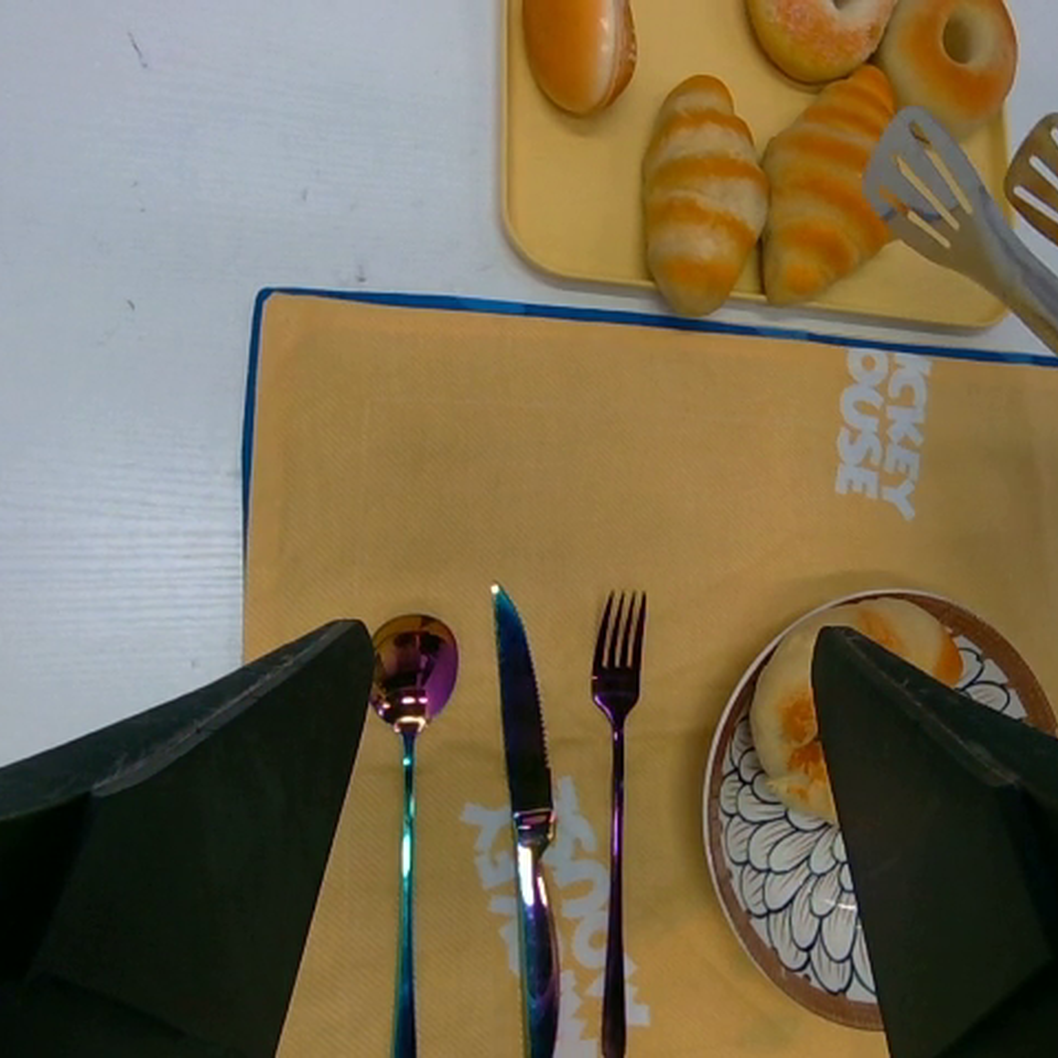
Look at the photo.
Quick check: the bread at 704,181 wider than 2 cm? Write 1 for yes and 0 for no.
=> 1
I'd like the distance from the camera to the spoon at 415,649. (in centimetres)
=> 35.9 cm
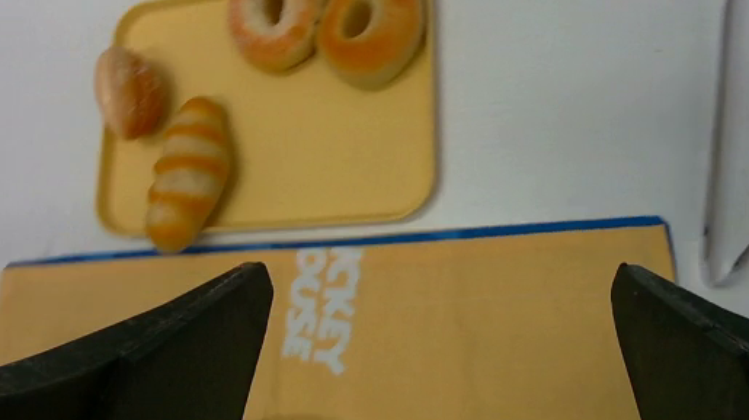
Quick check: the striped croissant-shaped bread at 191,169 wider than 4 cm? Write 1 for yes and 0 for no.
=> 1
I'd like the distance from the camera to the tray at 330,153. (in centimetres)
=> 45.6 cm
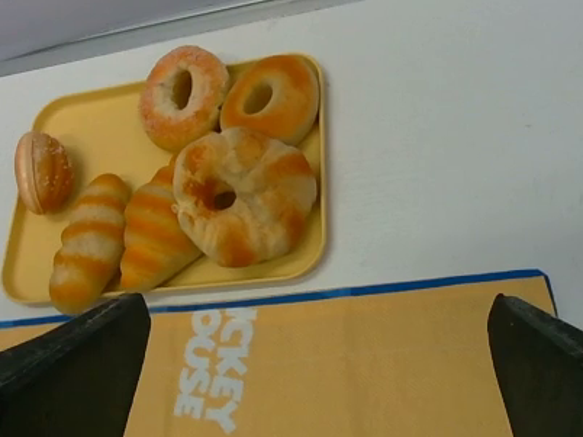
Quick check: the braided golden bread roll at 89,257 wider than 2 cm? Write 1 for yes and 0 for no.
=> 1
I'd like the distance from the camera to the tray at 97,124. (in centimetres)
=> 56.7 cm
